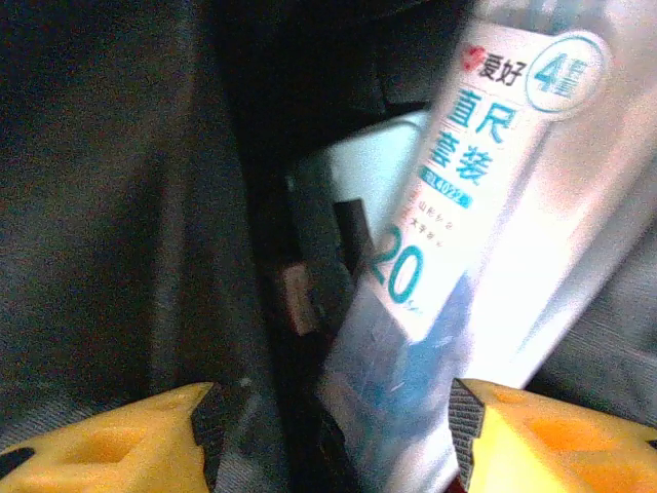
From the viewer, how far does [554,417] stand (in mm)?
71

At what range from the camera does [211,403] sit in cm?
8.6

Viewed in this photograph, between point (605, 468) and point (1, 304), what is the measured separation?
12.0 centimetres

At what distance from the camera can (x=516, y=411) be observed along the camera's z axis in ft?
0.24

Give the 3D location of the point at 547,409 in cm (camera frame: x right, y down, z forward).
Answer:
(4.0, 3.0, 7.3)

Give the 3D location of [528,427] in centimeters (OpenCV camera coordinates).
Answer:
(3.3, 3.1, 6.7)

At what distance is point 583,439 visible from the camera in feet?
0.22

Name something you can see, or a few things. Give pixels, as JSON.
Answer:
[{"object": "clear ruler packet", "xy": [462, 236]}]

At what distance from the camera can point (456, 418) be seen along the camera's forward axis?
9.0cm

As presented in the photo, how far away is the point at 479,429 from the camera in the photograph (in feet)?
0.25

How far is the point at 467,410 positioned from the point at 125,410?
68mm

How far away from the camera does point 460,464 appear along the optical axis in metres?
0.09

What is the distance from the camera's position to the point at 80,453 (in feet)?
0.21

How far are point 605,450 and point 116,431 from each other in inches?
3.19
